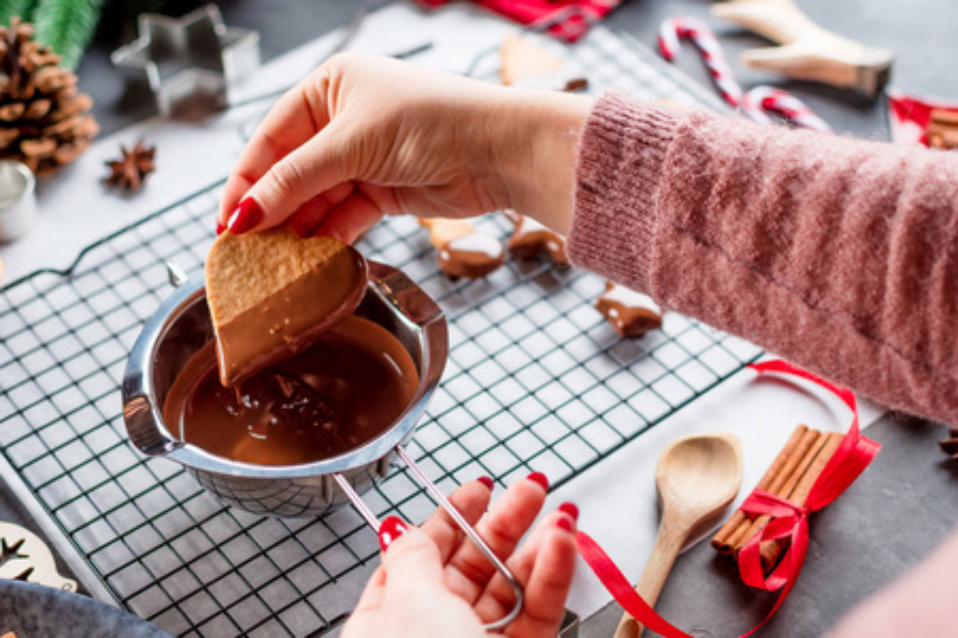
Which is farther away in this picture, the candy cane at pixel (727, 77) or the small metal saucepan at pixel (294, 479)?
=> From the camera's viewpoint, the farther of the candy cane at pixel (727, 77) and the small metal saucepan at pixel (294, 479) is the candy cane.
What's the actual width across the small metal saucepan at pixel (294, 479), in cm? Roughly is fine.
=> The true width of the small metal saucepan at pixel (294, 479) is 11 cm.
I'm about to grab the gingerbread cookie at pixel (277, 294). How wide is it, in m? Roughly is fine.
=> The width across the gingerbread cookie at pixel (277, 294) works out to 0.07 m.
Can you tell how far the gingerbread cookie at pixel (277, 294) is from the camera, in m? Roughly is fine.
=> Looking through the camera, the gingerbread cookie at pixel (277, 294) is about 0.74 m away.
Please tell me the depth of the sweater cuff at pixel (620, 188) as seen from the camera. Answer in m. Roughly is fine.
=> The sweater cuff at pixel (620, 188) appears at a camera distance of 0.71 m.
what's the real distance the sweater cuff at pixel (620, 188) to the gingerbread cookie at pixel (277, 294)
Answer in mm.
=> The Euclidean distance from the sweater cuff at pixel (620, 188) to the gingerbread cookie at pixel (277, 294) measures 155 mm.
